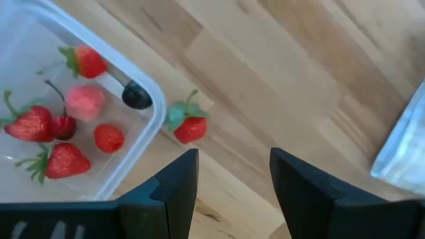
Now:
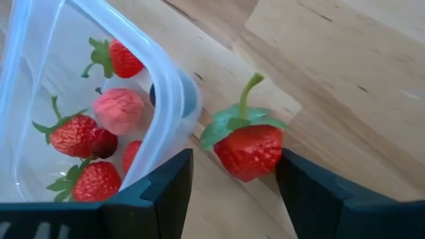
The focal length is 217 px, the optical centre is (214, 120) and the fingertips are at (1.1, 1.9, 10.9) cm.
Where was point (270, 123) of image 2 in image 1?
[202, 115]
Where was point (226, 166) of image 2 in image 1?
[179, 138]
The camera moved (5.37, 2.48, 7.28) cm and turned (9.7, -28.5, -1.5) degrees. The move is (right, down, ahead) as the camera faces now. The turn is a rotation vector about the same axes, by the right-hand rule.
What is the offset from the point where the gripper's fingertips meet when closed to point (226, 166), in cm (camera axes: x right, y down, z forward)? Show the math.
Same point in image 1: (179, 138)
Lens distortion: small
With the camera's turn undone = (179, 138) rotated by (-9.7, 28.5, 1.5) degrees = (290, 179)
Parallax in x = 290 − 226 = 64 px
Pixels from centre = 290 − 214 = 76 px
Depth = (focal length × move right − pixels from centre × move ahead) / parallax = (217 × 5.37 − 76 × 7.28) / 64 = (1165.29 − 553.28) / 64 = 612.01 / 64 = 9.6 cm
Right of the camera = (x − centre x) × depth / focal length = (226 − 214) × 9.6 / 217 = 0.5 cm
Down from the camera = (y − centre y) × depth / focal length = (166 − 120) × 9.6 / 217 = 2.0 cm
Offset = (right, down, depth) − fingertips = (0.5, 2.0, 9.6) − (1.1, 1.9, 10.9) = (-0.6, 0.1, -1.3) cm
Is that point where the fingertips would close? yes
